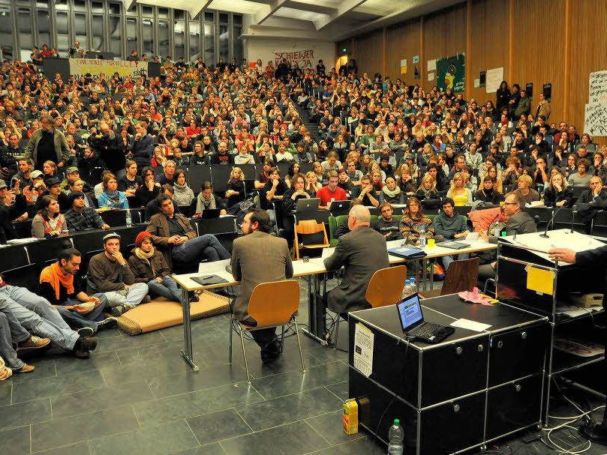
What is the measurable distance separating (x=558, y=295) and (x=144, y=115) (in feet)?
37.2

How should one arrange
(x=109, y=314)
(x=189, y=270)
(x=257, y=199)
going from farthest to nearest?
1. (x=257, y=199)
2. (x=189, y=270)
3. (x=109, y=314)

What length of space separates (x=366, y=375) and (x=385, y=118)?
12.7m

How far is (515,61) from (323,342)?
13.9 metres

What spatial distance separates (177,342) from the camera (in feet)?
16.7

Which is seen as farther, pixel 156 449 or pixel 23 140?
pixel 23 140

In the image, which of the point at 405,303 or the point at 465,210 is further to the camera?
the point at 465,210

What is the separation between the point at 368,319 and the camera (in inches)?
130

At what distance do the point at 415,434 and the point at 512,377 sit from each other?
73 centimetres

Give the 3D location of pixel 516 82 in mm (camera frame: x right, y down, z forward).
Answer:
(6410, -4353, 15860)

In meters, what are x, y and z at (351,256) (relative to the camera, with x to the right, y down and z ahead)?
(0.41, 0.25, 4.49)

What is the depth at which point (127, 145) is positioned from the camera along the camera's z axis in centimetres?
1031

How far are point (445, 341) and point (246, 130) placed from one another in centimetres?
1027

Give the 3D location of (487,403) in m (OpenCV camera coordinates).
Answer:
(1.07, 1.03, 3.09)

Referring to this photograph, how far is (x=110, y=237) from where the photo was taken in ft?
19.0

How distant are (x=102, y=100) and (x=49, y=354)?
407 inches

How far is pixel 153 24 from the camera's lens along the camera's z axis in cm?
2326

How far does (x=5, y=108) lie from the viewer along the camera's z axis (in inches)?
476

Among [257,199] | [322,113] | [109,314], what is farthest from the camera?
[322,113]

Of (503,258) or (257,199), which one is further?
(257,199)

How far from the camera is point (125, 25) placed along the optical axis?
75.2 ft

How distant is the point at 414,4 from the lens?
59.3 feet

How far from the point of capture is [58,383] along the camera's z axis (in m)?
4.24
